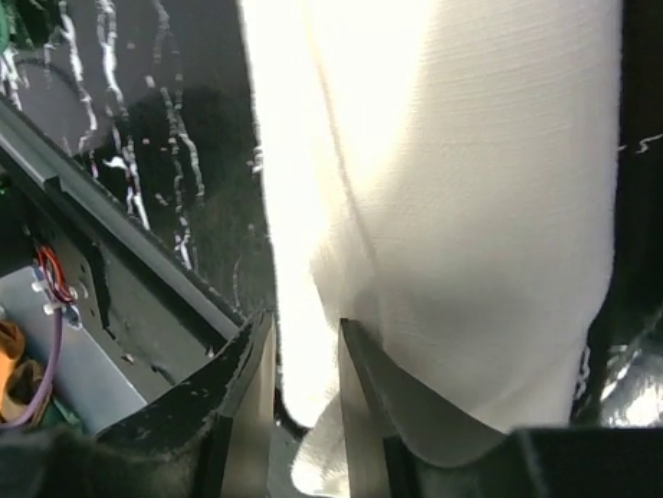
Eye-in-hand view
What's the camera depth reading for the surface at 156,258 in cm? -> 29.0 centimetres
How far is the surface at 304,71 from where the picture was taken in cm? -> 12.9 centimetres
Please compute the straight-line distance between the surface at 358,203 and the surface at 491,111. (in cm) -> 3.8 centimetres
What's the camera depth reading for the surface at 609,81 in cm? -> 9.8 centimetres
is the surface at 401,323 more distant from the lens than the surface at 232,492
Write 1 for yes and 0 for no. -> 1
